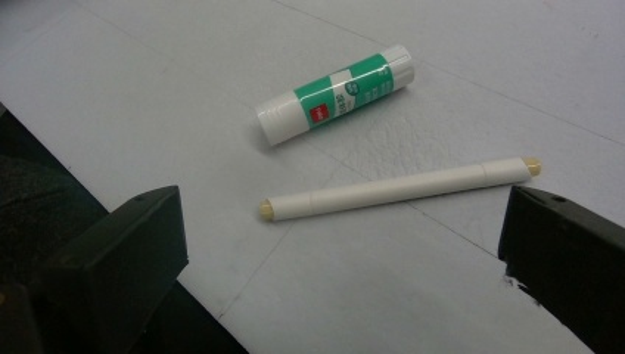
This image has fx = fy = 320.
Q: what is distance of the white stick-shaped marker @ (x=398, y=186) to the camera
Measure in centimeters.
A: 17.1 cm
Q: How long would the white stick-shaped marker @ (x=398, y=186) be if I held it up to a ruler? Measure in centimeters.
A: 14.8 cm
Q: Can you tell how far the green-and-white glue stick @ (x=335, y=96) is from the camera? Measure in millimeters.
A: 186 mm
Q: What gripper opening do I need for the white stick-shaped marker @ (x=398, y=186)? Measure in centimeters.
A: 1.3 cm
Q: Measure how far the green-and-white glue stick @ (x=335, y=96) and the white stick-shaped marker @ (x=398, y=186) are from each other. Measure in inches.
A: 2.5 in
